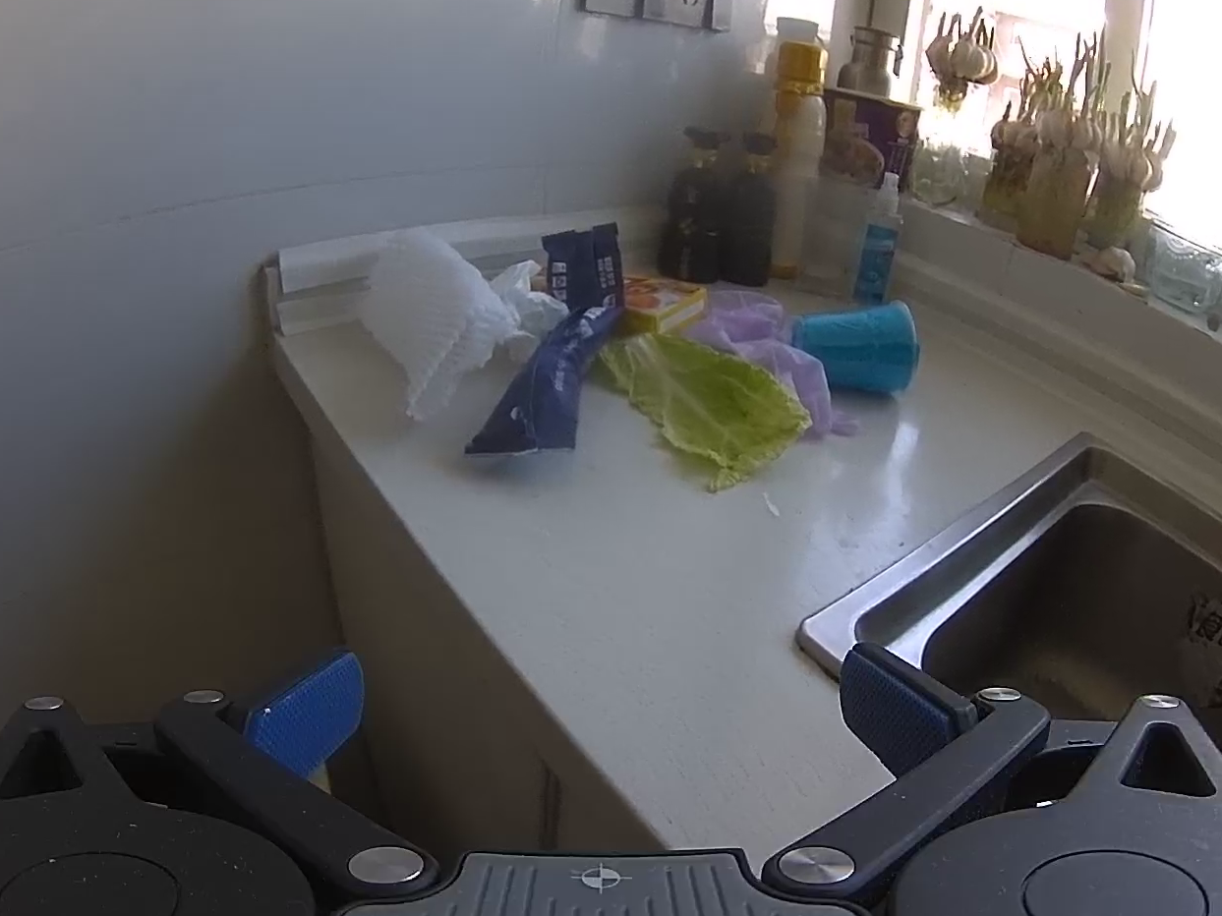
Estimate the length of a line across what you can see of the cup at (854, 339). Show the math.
True size ~ 5.8 cm
Endpoints: (850, 310), (862, 390)
Size in pixels = sqrt((862 - 850)**2 + (390 - 310)**2) = 81 px
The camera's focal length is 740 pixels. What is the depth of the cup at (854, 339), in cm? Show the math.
Depth = focal length * true size / size in pixels = 740 * 5.8 / 81 = 53.0 cm
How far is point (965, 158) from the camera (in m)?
0.65
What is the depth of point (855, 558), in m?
0.35
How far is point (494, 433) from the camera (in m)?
0.39
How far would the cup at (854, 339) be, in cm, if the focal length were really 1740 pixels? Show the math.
Depth = focal length * true size / size in pixels = 1740 * 5.8 / 81 = 124.6 cm
